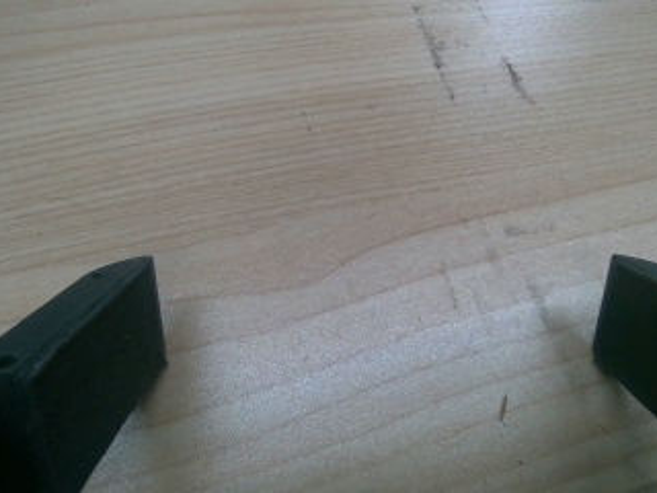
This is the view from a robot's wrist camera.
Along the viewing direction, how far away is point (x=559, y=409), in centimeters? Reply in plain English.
Measured from the camera, point (x=559, y=409) is 9.2 centimeters away.
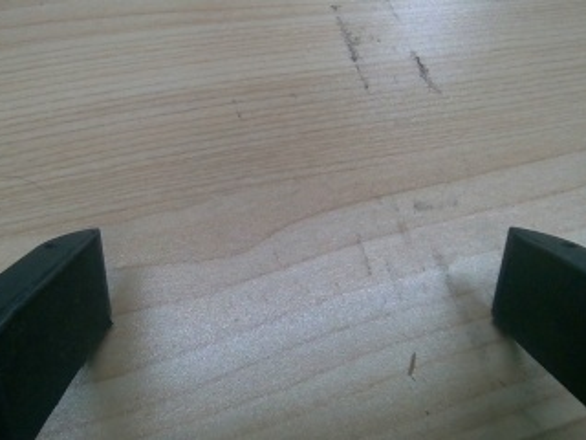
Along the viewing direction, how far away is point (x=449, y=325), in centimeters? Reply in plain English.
Measured from the camera, point (x=449, y=325) is 10.0 centimeters away.
